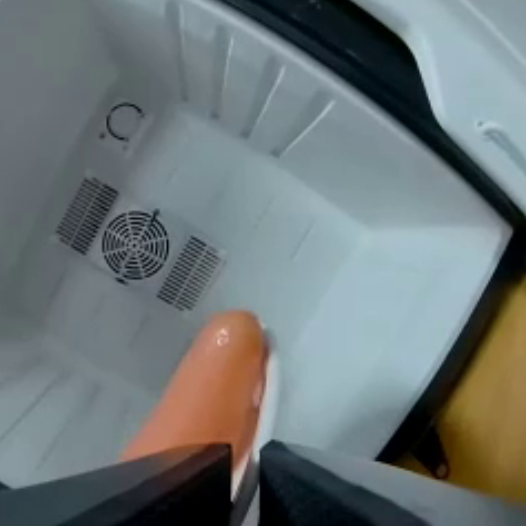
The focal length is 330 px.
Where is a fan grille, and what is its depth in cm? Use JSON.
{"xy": [136, 238], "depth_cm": 39.1}
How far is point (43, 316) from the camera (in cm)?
38.8
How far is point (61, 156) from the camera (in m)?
0.354
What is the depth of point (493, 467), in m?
0.187
